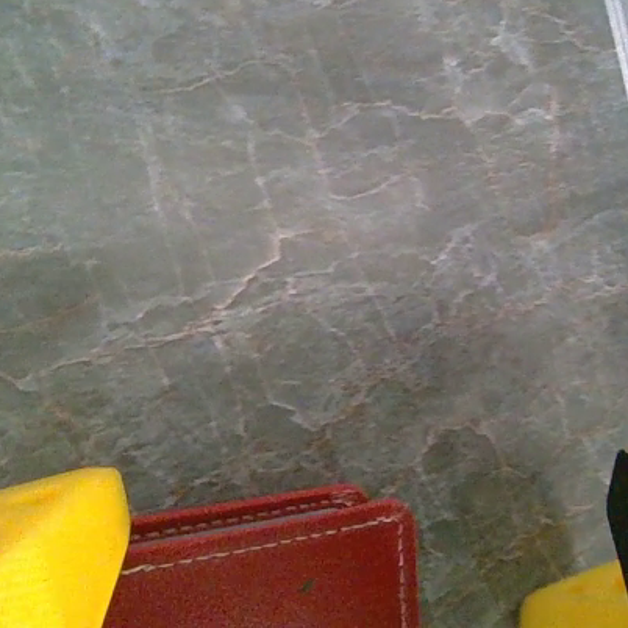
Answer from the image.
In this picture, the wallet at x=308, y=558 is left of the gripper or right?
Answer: Left
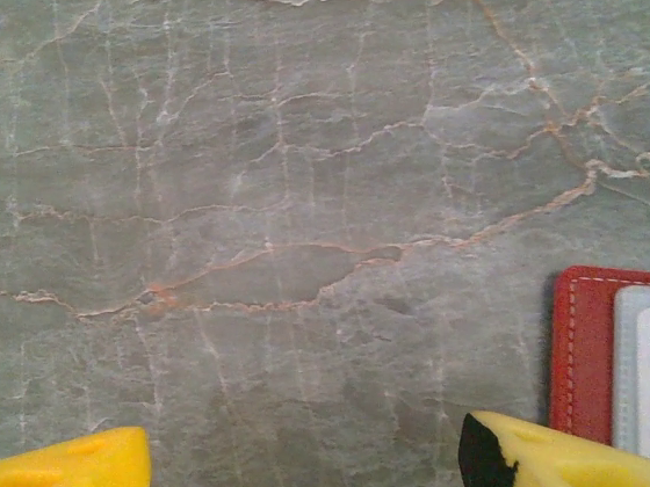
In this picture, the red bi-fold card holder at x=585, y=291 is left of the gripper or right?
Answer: Right
